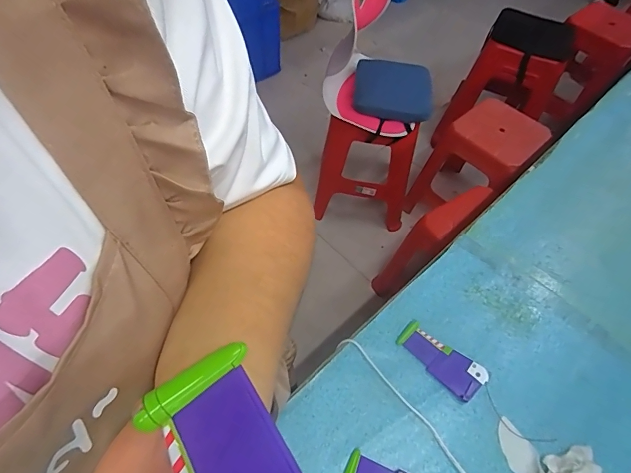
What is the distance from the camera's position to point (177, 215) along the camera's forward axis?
199mm

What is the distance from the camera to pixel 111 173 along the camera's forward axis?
6.37 inches

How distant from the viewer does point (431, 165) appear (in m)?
1.459

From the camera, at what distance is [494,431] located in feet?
1.620

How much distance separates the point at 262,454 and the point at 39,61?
15.2cm

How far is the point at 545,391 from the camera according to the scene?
0.525 metres

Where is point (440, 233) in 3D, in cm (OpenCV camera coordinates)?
(33.4, -0.9, 104.2)

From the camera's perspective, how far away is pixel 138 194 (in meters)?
0.174

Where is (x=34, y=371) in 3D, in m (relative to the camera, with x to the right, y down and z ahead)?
(-0.110, 0.053, 0.152)

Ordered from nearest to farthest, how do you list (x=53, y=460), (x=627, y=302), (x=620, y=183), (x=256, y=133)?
(x=53, y=460) → (x=256, y=133) → (x=627, y=302) → (x=620, y=183)

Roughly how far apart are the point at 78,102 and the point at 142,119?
23mm

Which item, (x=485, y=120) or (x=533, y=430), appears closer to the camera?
(x=533, y=430)

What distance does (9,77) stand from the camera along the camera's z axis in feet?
0.424

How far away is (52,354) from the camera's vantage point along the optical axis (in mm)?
156

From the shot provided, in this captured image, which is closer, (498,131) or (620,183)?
(620,183)

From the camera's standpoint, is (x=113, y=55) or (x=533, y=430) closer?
(x=113, y=55)

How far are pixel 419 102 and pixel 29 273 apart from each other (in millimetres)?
1228

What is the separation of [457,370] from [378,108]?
0.907 m

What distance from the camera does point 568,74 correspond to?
208.2cm

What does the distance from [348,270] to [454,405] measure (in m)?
0.962

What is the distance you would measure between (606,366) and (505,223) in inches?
10.08

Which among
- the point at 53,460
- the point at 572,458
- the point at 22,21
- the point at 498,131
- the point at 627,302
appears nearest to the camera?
the point at 22,21

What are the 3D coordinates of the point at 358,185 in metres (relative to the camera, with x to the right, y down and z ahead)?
(0.157, -0.185, 1.414)
